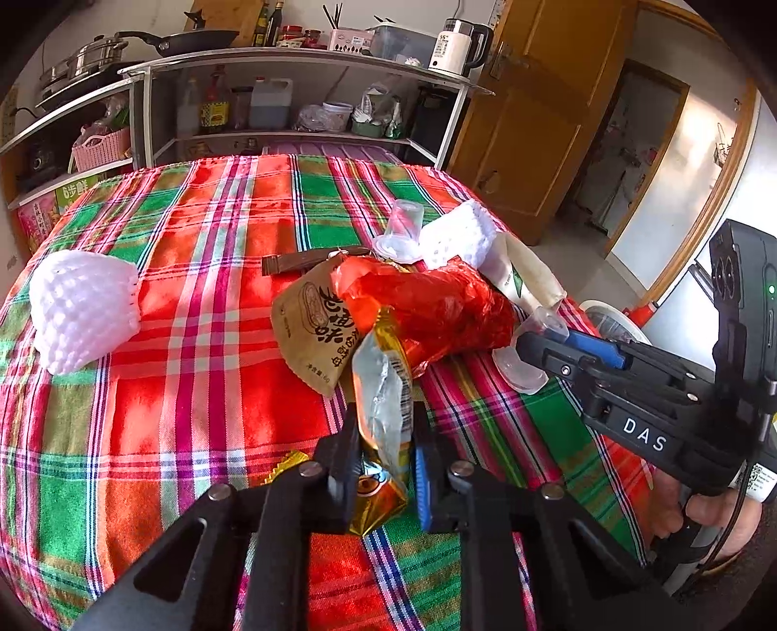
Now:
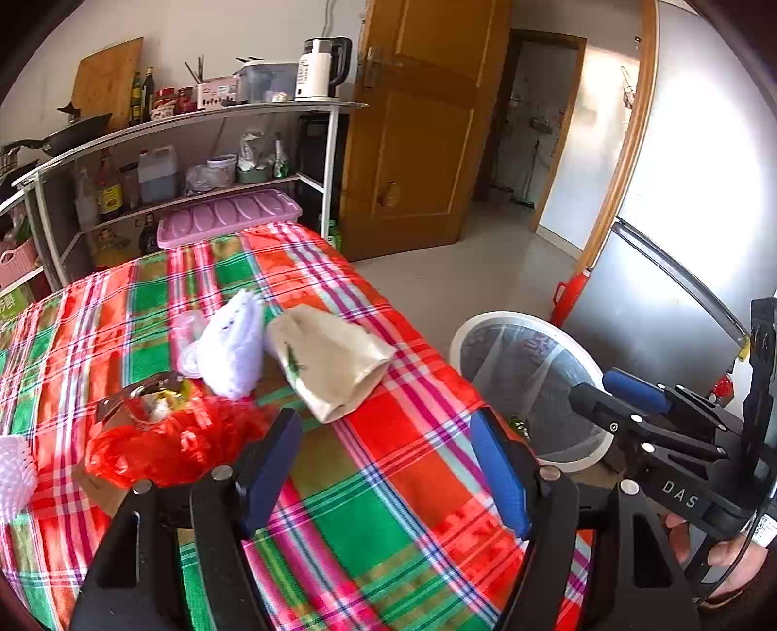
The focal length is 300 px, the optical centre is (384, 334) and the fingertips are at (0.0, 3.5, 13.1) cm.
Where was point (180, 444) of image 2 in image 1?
[464, 294]
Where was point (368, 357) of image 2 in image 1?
[552, 290]
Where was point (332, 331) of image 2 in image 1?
[529, 260]
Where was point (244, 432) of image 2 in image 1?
[502, 306]
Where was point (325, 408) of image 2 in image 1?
[543, 312]
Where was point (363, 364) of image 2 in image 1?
[551, 294]
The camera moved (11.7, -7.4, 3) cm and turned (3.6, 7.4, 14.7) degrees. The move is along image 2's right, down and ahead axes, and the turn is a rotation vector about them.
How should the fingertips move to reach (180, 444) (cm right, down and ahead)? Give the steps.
In image 1: (464, 294)
Lens distortion: too large to triangulate
Estimated depth ≈ 11.6 cm
Right of the camera ≈ -10.1 cm
Down from the camera ≈ 5.5 cm
From the fingertips = (right, down, depth) - fingertips = (-10.1, 5.5, 11.6) - (0.0, 3.5, 13.1) = (-10.1, 2.0, -1.5) cm
If I closed now, would that point be between the fingertips? no
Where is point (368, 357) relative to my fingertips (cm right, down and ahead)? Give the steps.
In image 1: (552, 290)
Lens distortion: too large to triangulate
Estimated depth ≈ 22.5 cm
Right of the camera = (x - centre x) · depth / focal length = (368 - 384) · 22.5 / 300 = -1.2 cm
Down from the camera = (y - centre y) · depth / focal length = (357 - 334) · 22.5 / 300 = 1.7 cm
From the fingertips = (right, down, depth) - fingertips = (-1.2, 1.7, 22.5) - (0.0, 3.5, 13.1) = (-1.2, -1.8, 9.4) cm
If I closed now, would that point be between the fingertips? no
